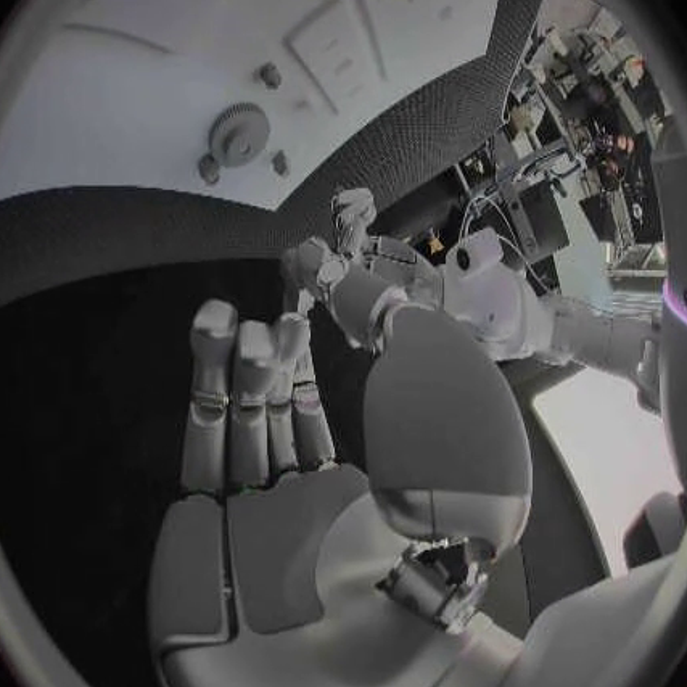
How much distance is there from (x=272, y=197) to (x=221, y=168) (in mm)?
116

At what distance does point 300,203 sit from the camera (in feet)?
1.192

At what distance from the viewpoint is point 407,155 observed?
1.236 feet

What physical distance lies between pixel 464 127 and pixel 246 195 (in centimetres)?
45.5

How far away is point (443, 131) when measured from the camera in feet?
1.085

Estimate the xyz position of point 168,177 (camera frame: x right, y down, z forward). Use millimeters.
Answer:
(-170, -130, 145)

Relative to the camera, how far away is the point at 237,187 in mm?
228

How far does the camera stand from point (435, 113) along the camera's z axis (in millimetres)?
270

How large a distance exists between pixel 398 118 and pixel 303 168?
15.9 centimetres

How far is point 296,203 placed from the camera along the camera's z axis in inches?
14.08

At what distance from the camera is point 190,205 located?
20.2cm

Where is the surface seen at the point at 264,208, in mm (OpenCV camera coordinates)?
(-127, -177, 314)

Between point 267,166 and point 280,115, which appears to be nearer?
point 280,115

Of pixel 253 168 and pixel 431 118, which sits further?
pixel 431 118

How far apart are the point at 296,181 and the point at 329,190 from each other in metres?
0.098

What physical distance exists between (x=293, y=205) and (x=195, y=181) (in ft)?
0.669

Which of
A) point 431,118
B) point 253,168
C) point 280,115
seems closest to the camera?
point 280,115

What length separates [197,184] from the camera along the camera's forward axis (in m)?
0.179

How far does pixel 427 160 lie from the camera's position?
43.5 cm

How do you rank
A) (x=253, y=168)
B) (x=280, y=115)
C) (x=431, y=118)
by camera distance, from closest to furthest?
1. (x=280, y=115)
2. (x=253, y=168)
3. (x=431, y=118)

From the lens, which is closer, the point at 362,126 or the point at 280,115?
the point at 280,115

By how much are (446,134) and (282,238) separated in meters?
0.407

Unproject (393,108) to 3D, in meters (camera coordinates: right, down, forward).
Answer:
(0.072, -0.263, 0.232)
